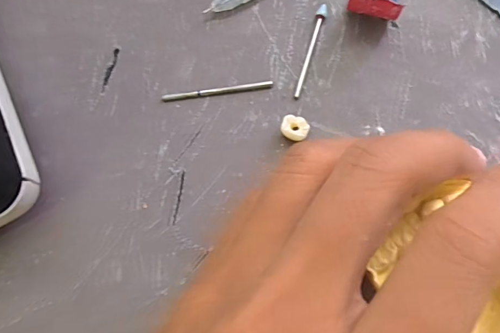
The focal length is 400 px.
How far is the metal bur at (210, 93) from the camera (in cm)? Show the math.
Edges: (161, 99), (273, 84)
Real size ≈ 4.5 cm
Size in pixels = √((273 − 161)² + (99 − 84)²) = 113 px
Distance from the camera = focal length × real size / size in pixels = 400 × 4.5 / 113 = 15.9 cm
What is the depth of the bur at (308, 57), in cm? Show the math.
Edges: (325, 4), (293, 97)
Real size ≈ 4.0 cm
Size in pixels = √((325 − 293)² + (97 − 4)²) = 98 px
Distance from the camera = focal length × real size / size in pixels = 400 × 4.0 / 98 = 16.3 cm
